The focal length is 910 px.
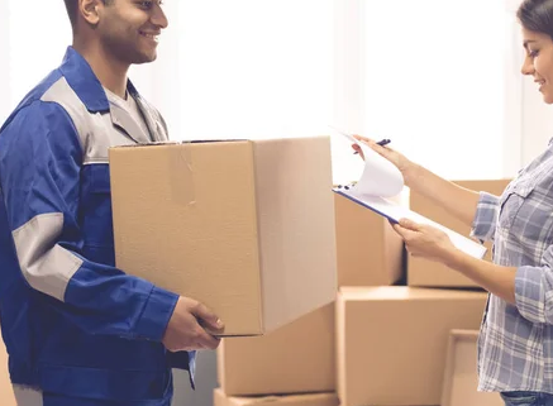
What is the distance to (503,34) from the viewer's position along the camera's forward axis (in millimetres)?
3013

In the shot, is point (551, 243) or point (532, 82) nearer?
point (551, 243)

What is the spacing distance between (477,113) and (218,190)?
1887 mm

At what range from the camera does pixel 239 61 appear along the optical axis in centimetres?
330

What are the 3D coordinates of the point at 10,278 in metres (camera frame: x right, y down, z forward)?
(-0.42, 0.12, 1.47)

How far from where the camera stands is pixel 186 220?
139cm

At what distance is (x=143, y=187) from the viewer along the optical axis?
1.39 m

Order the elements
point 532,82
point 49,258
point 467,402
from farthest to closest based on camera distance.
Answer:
point 532,82 → point 467,402 → point 49,258

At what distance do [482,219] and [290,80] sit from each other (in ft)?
5.08

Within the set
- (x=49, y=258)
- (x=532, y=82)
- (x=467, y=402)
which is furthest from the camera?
(x=532, y=82)

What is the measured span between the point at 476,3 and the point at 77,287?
6.82 feet

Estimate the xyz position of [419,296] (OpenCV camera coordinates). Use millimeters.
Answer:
(402, 264, 2564)

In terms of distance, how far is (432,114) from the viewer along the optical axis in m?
3.10

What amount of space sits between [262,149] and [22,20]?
1863 mm

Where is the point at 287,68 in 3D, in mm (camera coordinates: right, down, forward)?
(41, -478, 3253)

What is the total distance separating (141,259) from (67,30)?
1.87 m

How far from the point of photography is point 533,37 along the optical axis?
1535 millimetres

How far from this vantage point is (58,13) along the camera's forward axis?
3.05 meters

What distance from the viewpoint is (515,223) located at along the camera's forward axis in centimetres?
151

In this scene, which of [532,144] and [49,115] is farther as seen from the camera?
[532,144]

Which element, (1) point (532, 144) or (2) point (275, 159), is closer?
(2) point (275, 159)

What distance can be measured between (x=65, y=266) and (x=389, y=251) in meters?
1.48

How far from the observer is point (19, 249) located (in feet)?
4.55
